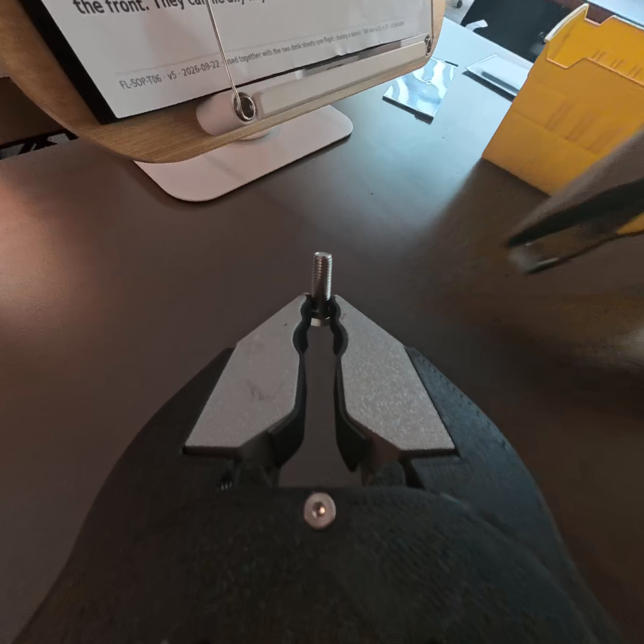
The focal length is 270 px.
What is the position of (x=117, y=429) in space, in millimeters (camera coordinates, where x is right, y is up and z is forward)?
(-109, -57, 144)

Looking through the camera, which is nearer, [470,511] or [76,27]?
[470,511]

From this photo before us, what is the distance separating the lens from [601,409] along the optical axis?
0.646 ft

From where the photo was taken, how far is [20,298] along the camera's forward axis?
16.7 cm

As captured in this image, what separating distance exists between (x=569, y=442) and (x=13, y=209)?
0.420m

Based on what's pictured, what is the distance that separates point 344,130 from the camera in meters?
0.304

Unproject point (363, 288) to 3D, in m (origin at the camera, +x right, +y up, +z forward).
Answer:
(0.033, 0.026, 0.213)

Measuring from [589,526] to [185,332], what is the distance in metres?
0.271

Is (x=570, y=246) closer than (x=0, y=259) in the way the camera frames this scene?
Yes

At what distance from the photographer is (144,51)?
0.113 m

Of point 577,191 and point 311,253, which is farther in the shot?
point 311,253

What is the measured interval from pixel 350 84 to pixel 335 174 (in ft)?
0.298

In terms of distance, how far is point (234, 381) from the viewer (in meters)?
0.082

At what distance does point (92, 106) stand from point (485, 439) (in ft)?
0.592

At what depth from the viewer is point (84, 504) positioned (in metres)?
0.128

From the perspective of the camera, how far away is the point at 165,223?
0.210 meters

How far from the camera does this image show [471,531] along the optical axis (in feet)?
0.155

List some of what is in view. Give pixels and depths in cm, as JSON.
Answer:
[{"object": "yellow bin", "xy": [575, 104], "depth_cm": 24.6}, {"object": "instruction sheet", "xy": [244, 52], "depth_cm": 13.9}, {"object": "silver bolt", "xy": [322, 275], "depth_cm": 13.5}, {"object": "dark table", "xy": [139, 278], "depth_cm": 18.6}]
